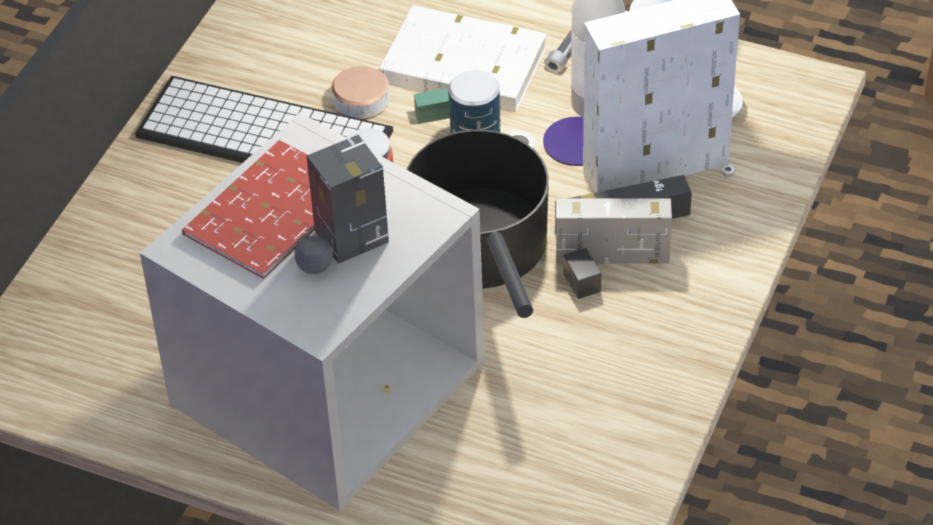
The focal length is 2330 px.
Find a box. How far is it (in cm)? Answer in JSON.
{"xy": [659, 92], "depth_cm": 321.6}
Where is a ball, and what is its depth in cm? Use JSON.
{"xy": [313, 254], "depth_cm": 281.5}
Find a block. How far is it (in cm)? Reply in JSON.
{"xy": [431, 106], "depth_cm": 342.6}
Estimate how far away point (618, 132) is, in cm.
324.7
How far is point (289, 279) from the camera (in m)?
2.844
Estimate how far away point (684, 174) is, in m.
3.357
